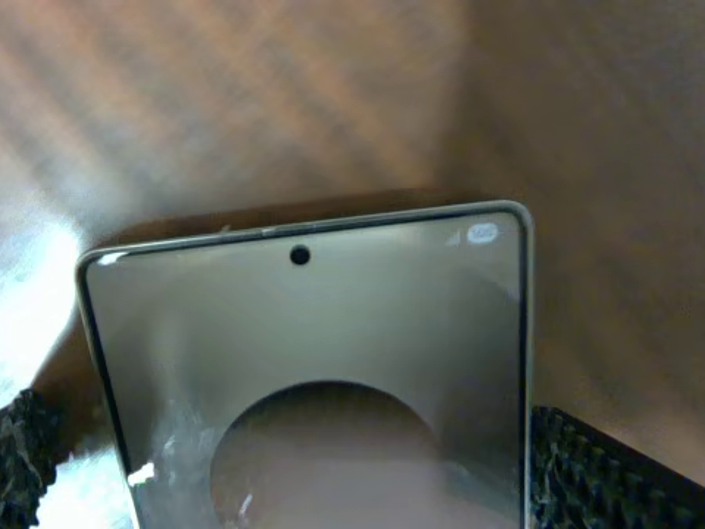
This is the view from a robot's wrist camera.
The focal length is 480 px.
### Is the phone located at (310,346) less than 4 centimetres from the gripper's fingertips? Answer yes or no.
yes

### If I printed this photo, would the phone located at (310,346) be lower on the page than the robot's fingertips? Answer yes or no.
no

